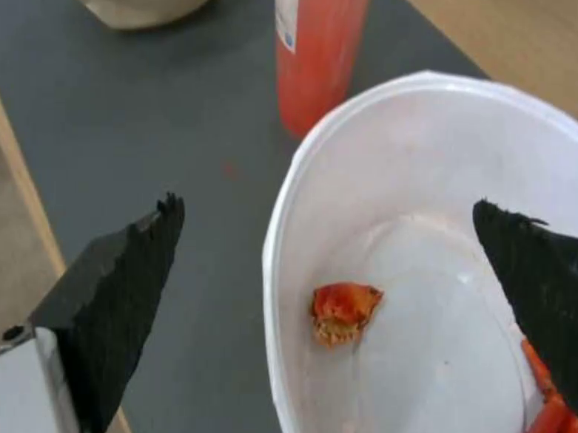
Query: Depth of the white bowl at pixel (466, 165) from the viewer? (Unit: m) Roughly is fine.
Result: 0.25 m.
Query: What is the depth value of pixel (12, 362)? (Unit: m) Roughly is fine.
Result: 0.07 m.
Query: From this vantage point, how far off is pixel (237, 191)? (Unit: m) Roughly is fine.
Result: 0.29 m.
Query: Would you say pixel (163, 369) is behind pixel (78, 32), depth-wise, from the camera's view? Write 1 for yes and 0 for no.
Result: 0
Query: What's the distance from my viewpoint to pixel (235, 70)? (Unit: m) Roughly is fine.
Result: 0.34 m.
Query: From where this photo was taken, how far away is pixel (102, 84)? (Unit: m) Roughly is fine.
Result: 0.33 m.
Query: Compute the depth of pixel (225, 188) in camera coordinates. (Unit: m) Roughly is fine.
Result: 0.29 m.
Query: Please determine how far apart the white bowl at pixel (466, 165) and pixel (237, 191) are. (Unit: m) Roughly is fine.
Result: 0.17 m.
